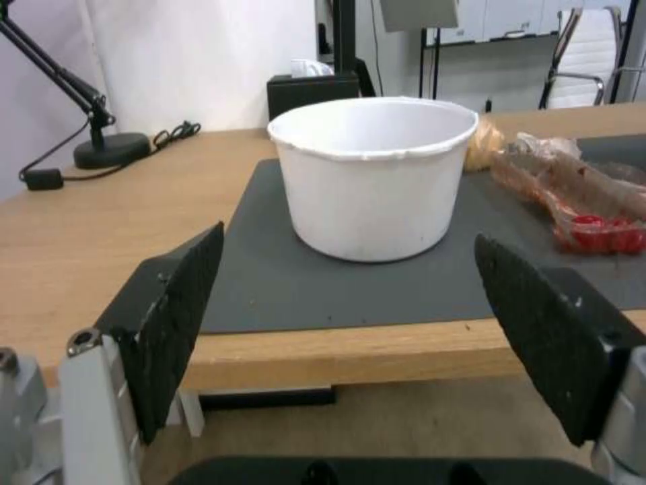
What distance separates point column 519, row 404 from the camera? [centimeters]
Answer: about 116.5 cm
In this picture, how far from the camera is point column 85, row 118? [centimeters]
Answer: about 81.3 cm
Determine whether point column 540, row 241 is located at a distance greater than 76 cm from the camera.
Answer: no
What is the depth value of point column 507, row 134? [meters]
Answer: about 0.672 m
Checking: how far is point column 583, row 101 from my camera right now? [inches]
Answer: about 79.0 in
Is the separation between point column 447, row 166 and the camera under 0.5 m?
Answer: yes
